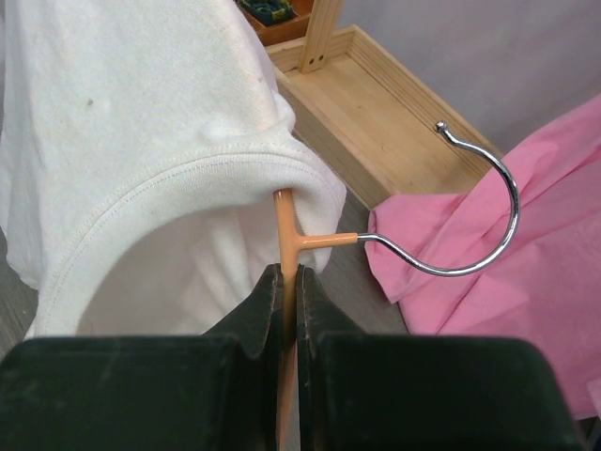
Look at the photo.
Input: Tell me whether the point at (546, 194) is closer to the camera than the point at (348, 71). Answer yes or no.
Output: yes
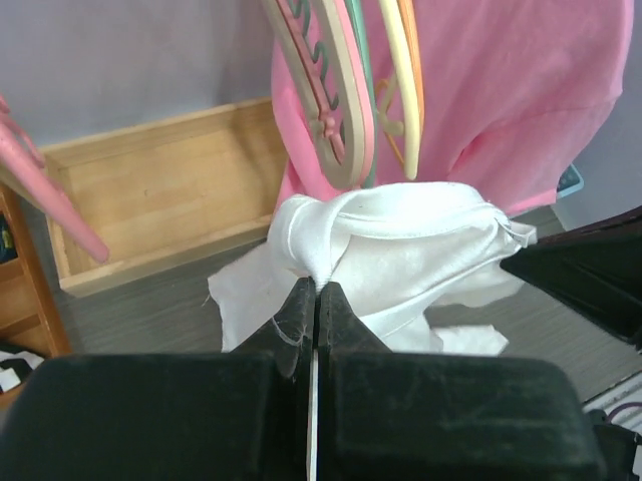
Input: Tell me whether the point at (73, 89) is closer to the camera than the point at (256, 100). Answer yes or no.
Output: yes
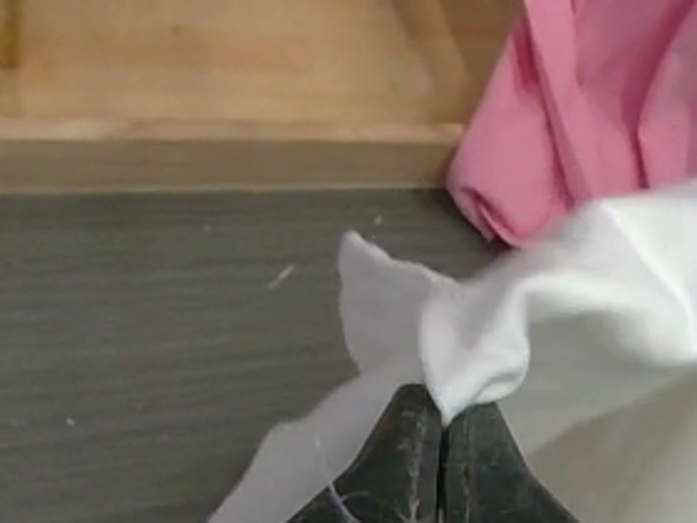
Input: Tell me whether the point at (487, 477) is closer to the camera than the point at (23, 167). Answer yes or no.
Output: yes
